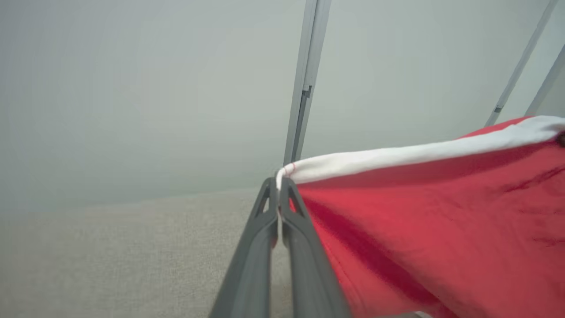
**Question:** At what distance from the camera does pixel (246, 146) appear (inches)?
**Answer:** 24.7 in.

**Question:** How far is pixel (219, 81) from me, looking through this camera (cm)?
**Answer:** 52.1 cm.

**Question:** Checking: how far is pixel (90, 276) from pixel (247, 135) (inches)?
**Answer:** 17.9 in.

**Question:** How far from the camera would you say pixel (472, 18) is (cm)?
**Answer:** 70.2 cm.

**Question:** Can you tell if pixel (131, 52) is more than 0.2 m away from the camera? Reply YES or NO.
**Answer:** YES.

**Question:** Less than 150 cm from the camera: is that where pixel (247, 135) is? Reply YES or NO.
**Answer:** YES.

